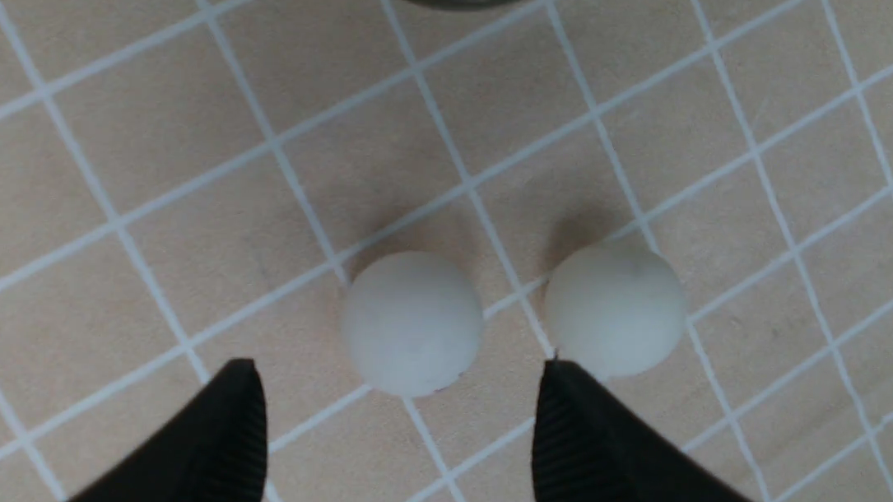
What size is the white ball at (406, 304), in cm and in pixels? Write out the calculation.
True size: about 3.7 cm
Endpoints: (388, 256), (438, 389)
Size in the image = sqrt((438 - 388)^2 + (389 - 256)^2) = 142 px
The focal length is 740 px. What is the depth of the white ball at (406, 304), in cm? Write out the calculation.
Distance = focal length * true size / size in the image = 740 * 3.7 / 142 = 19.3 cm
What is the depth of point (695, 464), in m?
0.085
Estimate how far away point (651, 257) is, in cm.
20.9
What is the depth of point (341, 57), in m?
0.215
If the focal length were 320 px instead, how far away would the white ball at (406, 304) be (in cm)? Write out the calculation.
Distance = focal length * true size / size in the image = 320 * 3.7 / 142 = 8.3 cm
